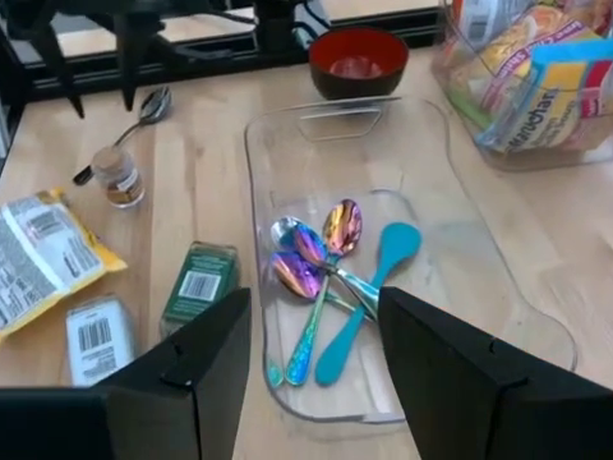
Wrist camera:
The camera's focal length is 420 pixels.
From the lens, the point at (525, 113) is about 15.6 inches away.
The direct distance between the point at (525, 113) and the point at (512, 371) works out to 15.5 inches.
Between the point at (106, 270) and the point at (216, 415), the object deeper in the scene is the point at (106, 270).
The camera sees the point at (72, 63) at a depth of 21.8 inches.
